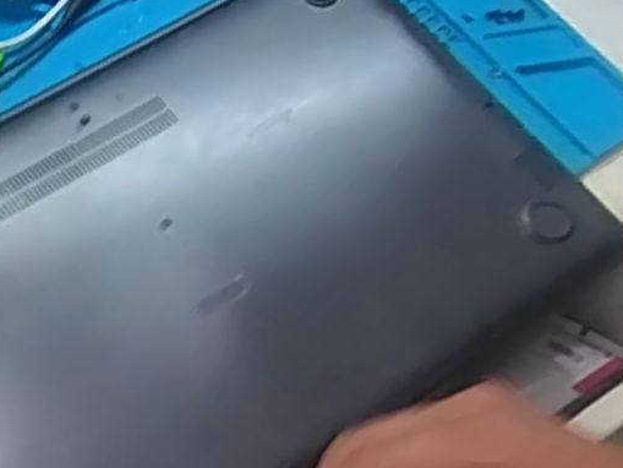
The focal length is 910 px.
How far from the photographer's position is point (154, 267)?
40.3 cm

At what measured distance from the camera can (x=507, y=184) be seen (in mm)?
458

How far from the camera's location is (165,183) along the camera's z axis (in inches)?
16.82

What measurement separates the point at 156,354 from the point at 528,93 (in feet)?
0.810

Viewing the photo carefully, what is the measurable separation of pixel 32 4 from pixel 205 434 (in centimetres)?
25.9

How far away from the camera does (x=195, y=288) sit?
39.8 cm

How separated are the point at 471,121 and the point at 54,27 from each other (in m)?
0.220

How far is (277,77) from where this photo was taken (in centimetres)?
46.8

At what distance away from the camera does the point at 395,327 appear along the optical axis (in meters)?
0.408

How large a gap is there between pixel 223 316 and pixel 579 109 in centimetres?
22.9

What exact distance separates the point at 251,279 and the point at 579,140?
196 mm

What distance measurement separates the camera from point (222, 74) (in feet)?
1.519

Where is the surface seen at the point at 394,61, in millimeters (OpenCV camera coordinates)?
(40, -88, 492)

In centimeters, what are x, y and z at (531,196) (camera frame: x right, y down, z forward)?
(10.1, -1.6, 45.3)

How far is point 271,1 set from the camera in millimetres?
489

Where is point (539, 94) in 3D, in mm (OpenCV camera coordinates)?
(115, -71, 508)

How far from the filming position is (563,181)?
0.460 m
